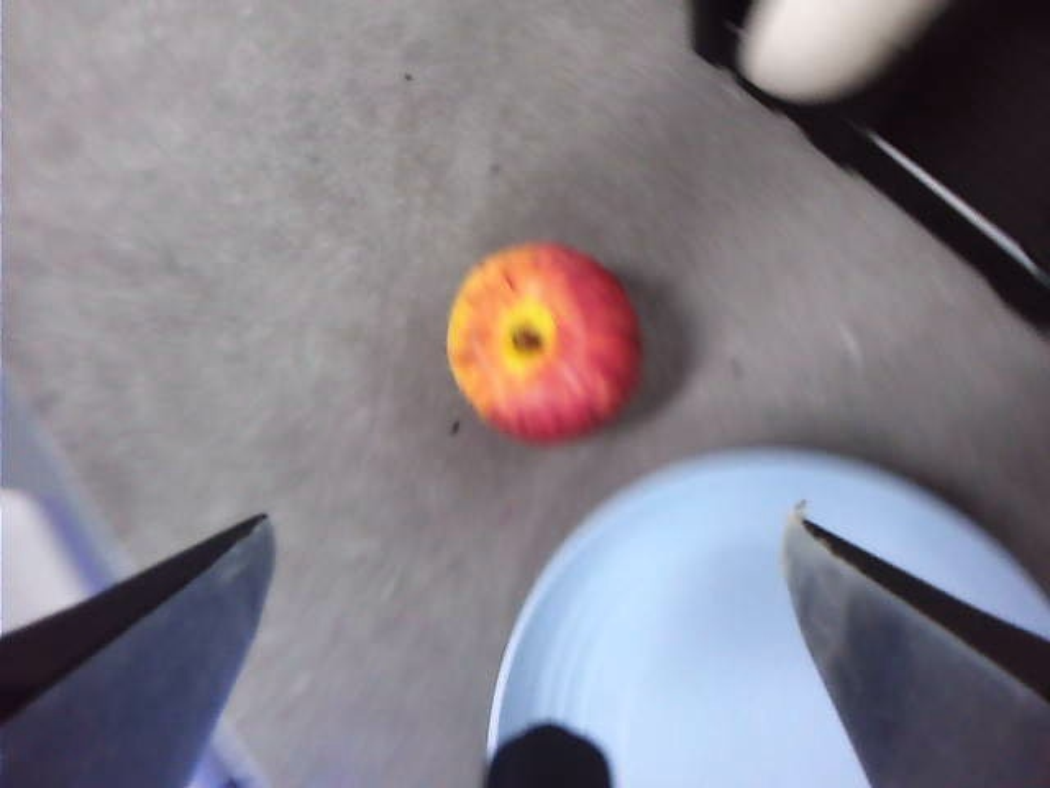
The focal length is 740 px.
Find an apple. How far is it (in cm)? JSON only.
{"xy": [545, 345], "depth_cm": 25.3}
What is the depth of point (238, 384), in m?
0.34
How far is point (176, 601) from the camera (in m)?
0.10
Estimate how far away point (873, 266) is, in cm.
29.7
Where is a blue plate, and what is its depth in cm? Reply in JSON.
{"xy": [658, 644], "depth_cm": 28.1}
